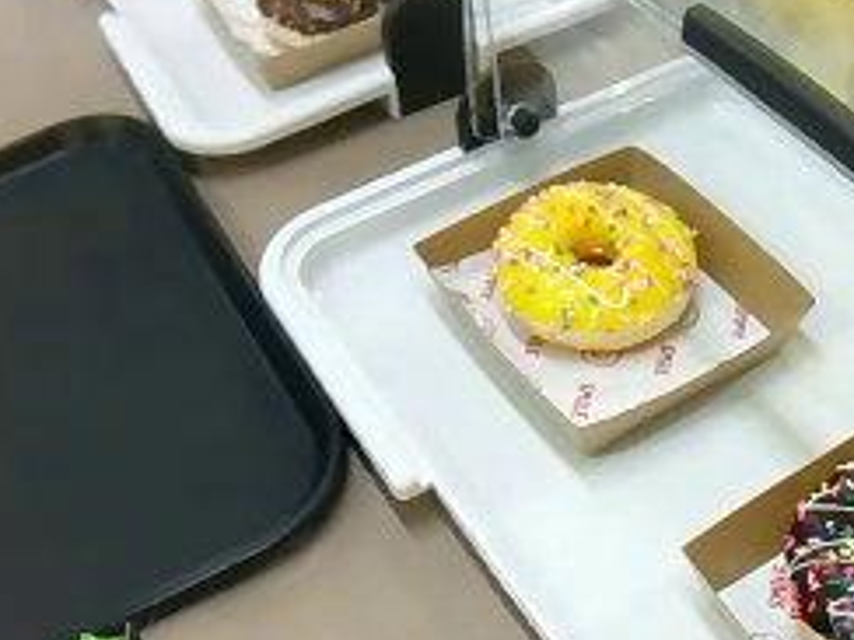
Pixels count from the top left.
| width across the yellow donut at (593, 257) | 88 mm. |
| depth at the black tray at (40, 407) | 570 mm. |
| camera-to-yellow donut at (593, 257) distance | 583 mm. |
